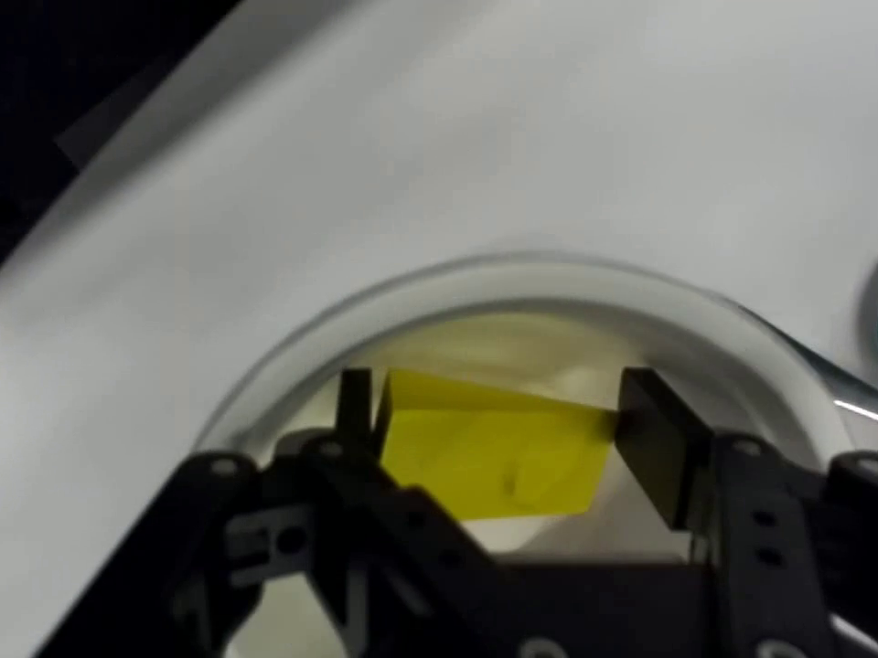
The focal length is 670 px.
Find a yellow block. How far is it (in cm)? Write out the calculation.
Position in the image: (500, 449)
Edge pixels: (478, 518), (503, 390)
Size in the image = √((503 - 478)² + (518 - 390)²) = 130 px
Physical size ≈ 3.2 cm
Distance = focal length · physical size / size in the image = 670 · 3.2 / 130 = 16.5 cm
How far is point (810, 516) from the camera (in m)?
0.113
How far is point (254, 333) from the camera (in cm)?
18.6
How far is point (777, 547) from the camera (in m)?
0.090
